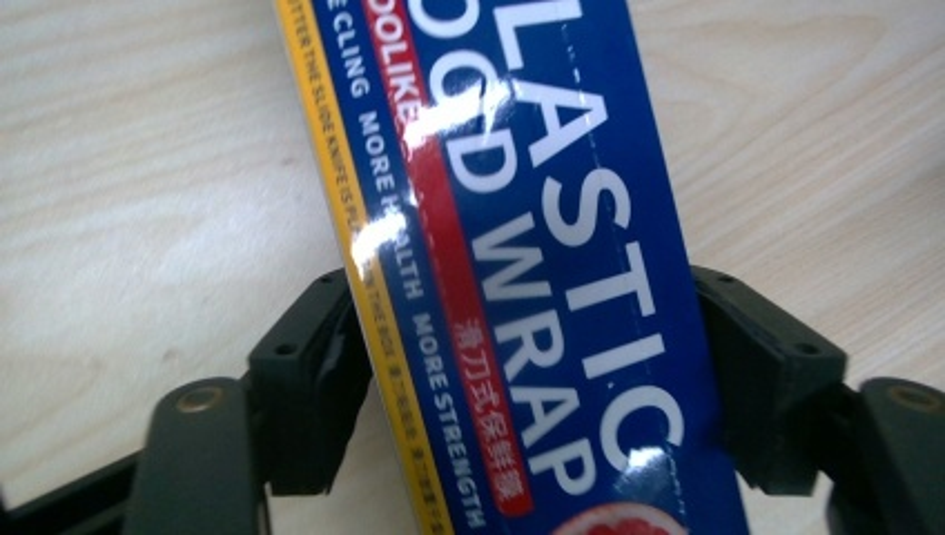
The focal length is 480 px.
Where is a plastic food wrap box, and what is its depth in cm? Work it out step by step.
Position in the image: (478, 101)
Edges: (358, 303), (679, 226)
Apparent size = √((679 - 358)² + (303 - 226)²) = 330 px
Actual size ≈ 4.4 cm
Depth = focal length · actual size / apparent size = 480 · 4.4 / 330 = 6.4 cm
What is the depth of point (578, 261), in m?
0.062
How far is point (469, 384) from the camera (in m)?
0.061
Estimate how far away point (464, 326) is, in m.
0.060
